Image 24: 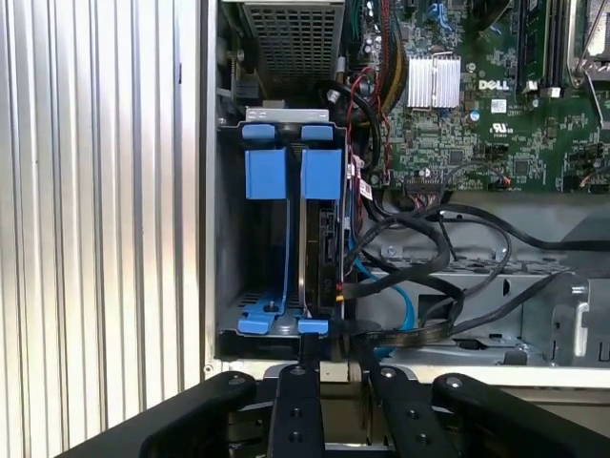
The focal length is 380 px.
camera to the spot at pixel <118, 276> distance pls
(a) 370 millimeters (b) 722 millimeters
a
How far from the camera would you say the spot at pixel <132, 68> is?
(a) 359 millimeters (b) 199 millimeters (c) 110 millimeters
a
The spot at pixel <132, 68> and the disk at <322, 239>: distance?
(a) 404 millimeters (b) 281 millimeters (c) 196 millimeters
b
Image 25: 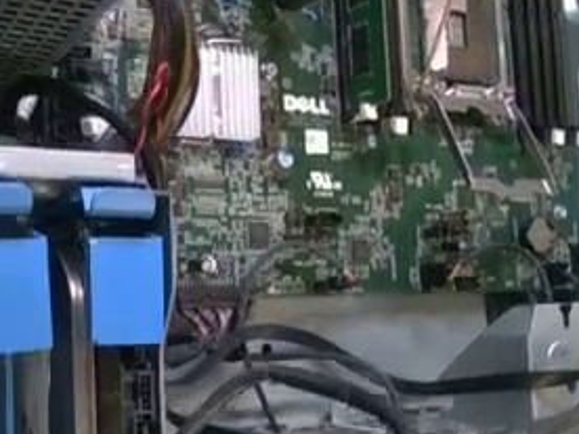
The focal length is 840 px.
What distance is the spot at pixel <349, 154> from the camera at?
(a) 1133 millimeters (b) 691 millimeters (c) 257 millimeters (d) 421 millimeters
d
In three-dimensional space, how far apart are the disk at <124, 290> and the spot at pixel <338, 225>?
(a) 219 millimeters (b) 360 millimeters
a
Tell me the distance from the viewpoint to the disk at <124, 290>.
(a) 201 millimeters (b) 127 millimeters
a
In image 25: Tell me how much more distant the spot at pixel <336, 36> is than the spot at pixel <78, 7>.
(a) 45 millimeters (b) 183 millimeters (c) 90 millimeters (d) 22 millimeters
b
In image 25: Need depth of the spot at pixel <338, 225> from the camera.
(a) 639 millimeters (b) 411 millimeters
b
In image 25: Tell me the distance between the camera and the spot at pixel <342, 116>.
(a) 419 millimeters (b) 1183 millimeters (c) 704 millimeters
a
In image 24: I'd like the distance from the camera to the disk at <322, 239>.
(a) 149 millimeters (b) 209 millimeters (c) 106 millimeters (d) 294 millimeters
b
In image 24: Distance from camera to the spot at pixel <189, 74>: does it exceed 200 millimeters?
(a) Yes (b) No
a
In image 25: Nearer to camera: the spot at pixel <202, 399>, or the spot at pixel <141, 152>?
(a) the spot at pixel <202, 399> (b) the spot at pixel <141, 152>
b
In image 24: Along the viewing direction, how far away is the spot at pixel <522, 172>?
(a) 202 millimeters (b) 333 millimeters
b
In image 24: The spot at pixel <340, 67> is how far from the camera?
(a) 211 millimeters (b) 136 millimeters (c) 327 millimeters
c
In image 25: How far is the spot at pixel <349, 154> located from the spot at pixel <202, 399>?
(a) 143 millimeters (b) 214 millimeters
a
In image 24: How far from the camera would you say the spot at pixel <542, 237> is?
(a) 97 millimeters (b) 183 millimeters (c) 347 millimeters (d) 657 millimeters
c
